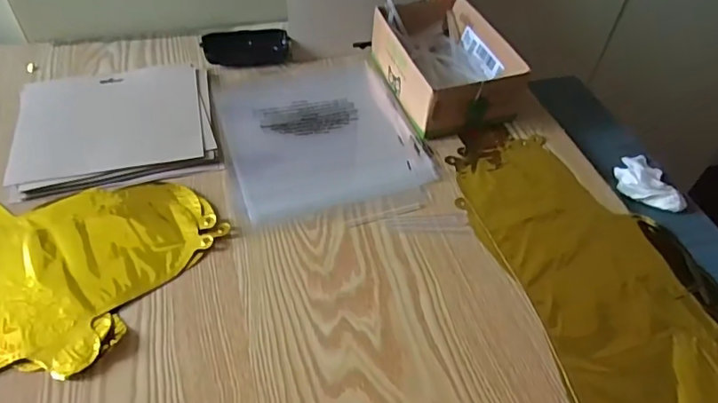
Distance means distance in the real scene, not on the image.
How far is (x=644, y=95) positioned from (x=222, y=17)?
4.011ft

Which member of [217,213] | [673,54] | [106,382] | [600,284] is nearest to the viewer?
[106,382]

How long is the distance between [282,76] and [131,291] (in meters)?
0.354

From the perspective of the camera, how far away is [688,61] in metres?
1.335

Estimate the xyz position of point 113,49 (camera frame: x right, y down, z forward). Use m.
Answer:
(-0.335, -0.208, 0.707)

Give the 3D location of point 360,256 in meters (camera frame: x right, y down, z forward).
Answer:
(0.001, 0.053, 0.491)

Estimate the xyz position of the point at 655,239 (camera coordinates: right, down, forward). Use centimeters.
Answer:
(30.3, 3.9, 53.0)

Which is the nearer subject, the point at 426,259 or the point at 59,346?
the point at 59,346

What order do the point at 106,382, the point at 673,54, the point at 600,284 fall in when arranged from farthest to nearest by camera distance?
the point at 673,54 > the point at 600,284 > the point at 106,382

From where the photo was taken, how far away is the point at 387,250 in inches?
19.57

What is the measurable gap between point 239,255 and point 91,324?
0.133 m

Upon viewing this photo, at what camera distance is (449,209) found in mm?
533

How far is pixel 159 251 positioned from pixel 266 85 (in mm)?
283

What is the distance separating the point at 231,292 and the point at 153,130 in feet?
0.804

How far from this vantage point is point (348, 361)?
419 millimetres

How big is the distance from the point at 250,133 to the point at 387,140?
15.8 centimetres

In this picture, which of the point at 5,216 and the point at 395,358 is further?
the point at 5,216

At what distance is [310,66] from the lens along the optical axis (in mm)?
707

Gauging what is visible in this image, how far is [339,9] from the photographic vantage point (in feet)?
2.323

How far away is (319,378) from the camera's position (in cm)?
40.9

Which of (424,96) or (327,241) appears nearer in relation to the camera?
(327,241)

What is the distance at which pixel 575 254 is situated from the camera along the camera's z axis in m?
0.496

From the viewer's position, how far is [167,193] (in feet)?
1.752
